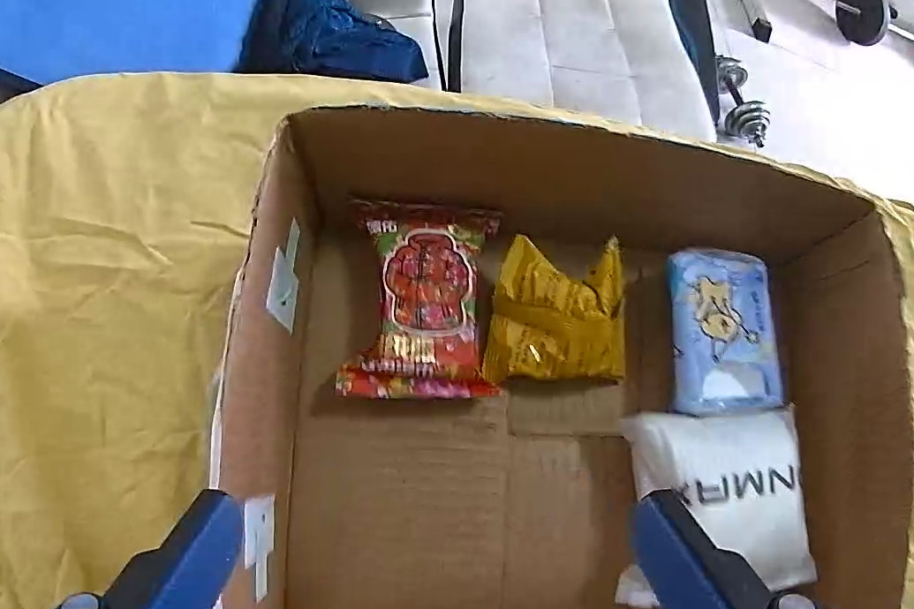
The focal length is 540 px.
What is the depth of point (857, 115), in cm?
133.1
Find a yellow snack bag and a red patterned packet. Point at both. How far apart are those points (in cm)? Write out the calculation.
Yellow snack bag: at (555, 327), depth ≈ 26.7 cm
Red patterned packet: at (423, 354), depth ≈ 26.2 cm
Difference in the image plane ≈ 6.7 cm
Depth difference = 26.7 − 26.2 = 0.5 cm
Straight-line distance = √(difference in the image plane² + depth difference²) = √(6.7² + 0.5²) = 6.7 cm
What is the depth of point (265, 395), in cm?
23.3
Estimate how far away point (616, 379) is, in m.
0.29
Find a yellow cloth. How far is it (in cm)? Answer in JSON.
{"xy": [35, 338], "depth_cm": 28.3}
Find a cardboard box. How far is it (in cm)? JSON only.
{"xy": [428, 577], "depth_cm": 27.2}
